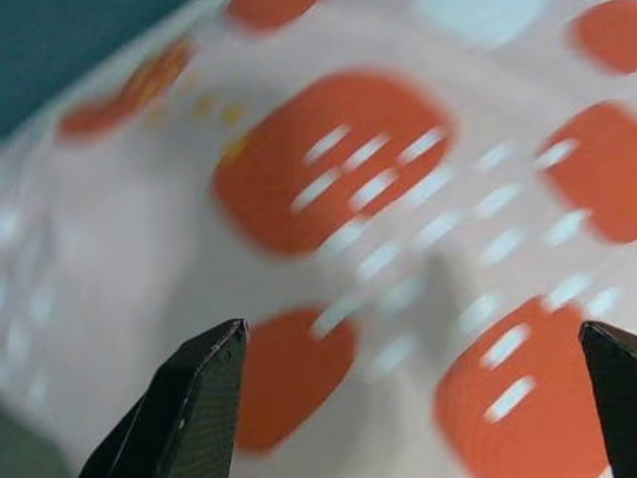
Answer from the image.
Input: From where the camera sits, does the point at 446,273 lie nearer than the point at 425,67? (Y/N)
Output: Y
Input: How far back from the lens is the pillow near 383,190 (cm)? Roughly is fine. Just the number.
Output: 19
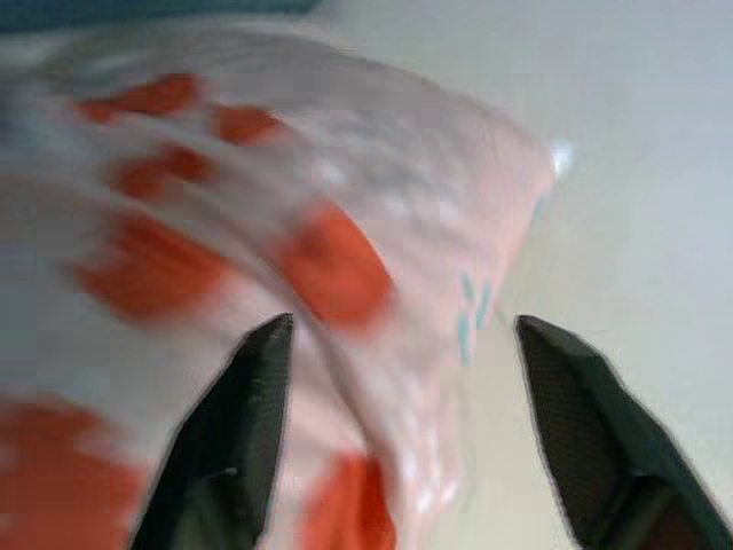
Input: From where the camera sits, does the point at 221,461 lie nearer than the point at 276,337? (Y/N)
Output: Y
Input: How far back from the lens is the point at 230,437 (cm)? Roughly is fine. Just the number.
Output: 7
